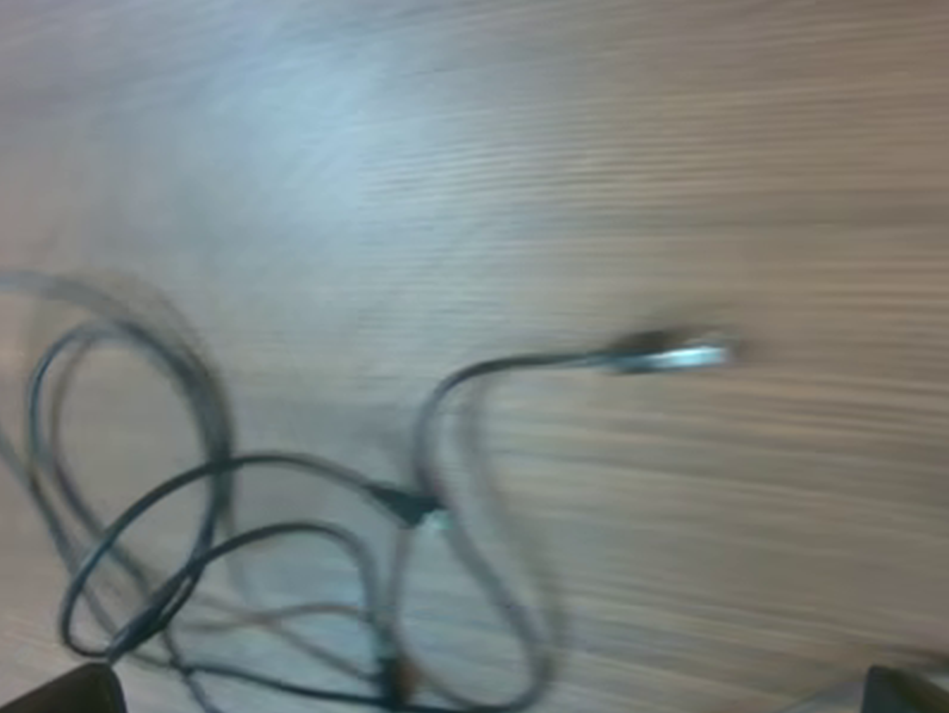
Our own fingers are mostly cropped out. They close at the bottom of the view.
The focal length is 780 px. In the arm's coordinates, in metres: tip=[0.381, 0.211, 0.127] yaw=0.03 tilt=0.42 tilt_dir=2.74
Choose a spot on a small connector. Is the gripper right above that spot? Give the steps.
Small connector: at (649, 351)
Going straight down, the gripper lands at: (688, 432)
Gap right in the picture ≈ -0.012 m
Gap up in the picture ≈ 0.022 m
Picture right, in the arm's axes = (cos(yaw), sin(yaw)) = (cos(0.03), sin(0.03)) = (1.000, 0.030)
Picture up, in the arm's axes = (-sin(yaw), cos(yaw)) = (-0.030, 1.000)
Move = gap right * picture right + gap up * picture up = -0.012 * (1.000, 0.030) + 0.022 * (-0.030, 1.000) = (-0.013, 0.022) m
New position = tip + move = (0.381, 0.211) + (-0.013, 0.022) = (0.368, 0.233) m
Length of the move = sqrt((-0.013)^2 + 0.022^2) = 0.026 m
Lined up (within 0.02 m)? 0.026 >= 0.02, so no
